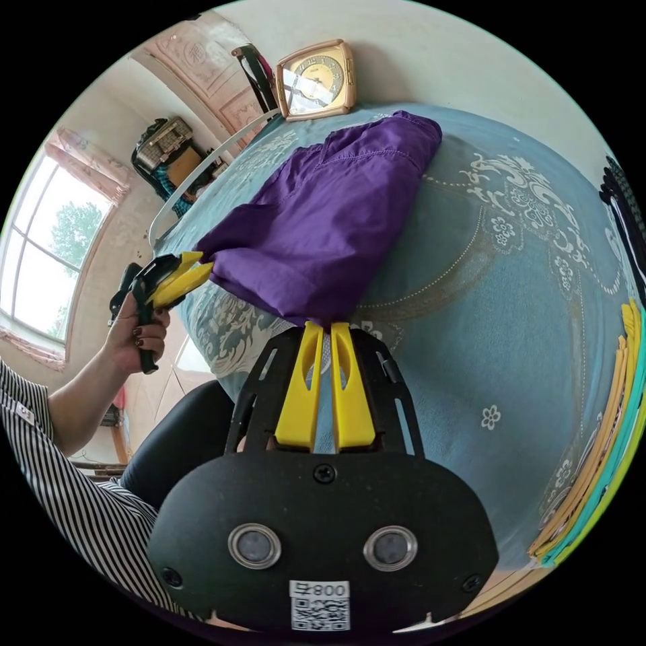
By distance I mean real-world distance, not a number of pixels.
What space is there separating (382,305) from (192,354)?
1731mm

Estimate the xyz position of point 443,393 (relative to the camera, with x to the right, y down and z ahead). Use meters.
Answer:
(0.132, 0.074, 0.183)

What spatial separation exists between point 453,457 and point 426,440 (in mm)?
41

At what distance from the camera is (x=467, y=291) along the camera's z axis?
0.203 metres

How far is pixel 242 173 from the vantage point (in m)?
0.566

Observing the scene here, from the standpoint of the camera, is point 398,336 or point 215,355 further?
point 215,355

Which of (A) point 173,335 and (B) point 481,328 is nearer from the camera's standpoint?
(B) point 481,328

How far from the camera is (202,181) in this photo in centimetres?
157.6

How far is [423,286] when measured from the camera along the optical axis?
228mm

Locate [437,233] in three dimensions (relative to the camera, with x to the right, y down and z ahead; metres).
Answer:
(0.168, -0.143, 0.238)

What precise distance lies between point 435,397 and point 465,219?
10.77 inches

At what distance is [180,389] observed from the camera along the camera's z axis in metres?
1.338

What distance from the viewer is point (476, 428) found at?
0.156 meters

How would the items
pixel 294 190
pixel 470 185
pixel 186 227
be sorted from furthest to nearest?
1. pixel 186 227
2. pixel 294 190
3. pixel 470 185

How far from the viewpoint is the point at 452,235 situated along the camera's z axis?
9.02 inches

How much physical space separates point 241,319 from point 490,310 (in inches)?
14.94

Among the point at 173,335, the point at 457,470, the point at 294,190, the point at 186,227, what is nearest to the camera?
the point at 457,470

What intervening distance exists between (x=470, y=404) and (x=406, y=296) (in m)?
0.154

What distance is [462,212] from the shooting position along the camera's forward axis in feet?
0.755

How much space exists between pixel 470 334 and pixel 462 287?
6.3 cm

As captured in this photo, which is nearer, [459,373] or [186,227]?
[459,373]

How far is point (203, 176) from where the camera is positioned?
1553mm

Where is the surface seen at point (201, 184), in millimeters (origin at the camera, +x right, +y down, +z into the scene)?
(-1510, -1729, 1590)
